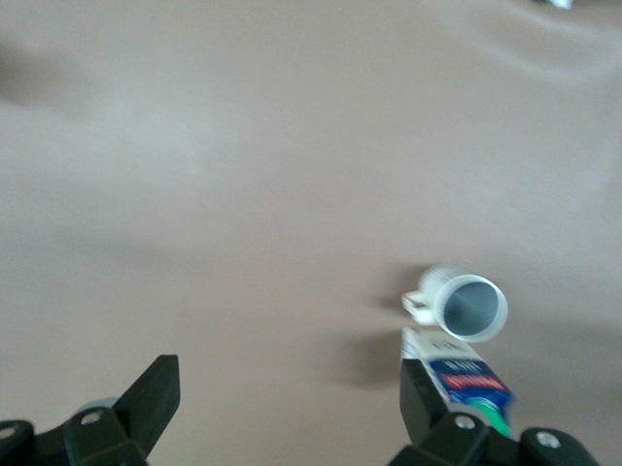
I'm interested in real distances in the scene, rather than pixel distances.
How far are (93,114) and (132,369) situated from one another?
0.392m

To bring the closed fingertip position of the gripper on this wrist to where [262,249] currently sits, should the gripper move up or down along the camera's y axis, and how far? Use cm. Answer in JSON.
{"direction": "up", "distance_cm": 4.3}

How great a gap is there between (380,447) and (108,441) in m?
0.599

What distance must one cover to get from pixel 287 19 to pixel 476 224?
1.305 ft

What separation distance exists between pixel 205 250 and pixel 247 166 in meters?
0.141

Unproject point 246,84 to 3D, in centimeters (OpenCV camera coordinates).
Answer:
(-9.6, -21.6, 53.3)

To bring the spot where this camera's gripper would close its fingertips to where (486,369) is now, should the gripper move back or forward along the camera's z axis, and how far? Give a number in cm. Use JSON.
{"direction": "forward", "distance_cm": 27.4}

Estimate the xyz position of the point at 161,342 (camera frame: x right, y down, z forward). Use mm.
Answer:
(-236, 163, 582)

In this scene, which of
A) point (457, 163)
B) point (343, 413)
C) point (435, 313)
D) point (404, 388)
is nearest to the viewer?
point (404, 388)

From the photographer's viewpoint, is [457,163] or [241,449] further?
[241,449]

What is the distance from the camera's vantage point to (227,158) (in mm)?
546

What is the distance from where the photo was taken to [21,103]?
54.3cm

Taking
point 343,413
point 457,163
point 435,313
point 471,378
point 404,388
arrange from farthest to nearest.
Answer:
point 343,413
point 457,163
point 435,313
point 471,378
point 404,388

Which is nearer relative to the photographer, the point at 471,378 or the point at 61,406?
the point at 471,378

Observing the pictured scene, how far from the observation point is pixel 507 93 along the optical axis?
52.8 cm

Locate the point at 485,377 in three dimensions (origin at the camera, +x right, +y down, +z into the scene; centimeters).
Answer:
(19.3, 15.8, 42.1)

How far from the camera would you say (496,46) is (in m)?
0.521

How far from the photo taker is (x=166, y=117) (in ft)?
1.775

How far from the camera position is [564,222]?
548mm

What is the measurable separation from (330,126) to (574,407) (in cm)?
57.1

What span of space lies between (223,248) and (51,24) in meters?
0.395

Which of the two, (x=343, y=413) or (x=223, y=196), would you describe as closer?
(x=223, y=196)

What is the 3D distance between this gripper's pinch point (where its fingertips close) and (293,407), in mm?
473

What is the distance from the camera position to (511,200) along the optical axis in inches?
21.47

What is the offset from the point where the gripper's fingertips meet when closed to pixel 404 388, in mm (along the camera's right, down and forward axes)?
(45, -4, -20)

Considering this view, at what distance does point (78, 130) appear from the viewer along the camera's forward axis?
1.791 ft

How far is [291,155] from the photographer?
544 mm
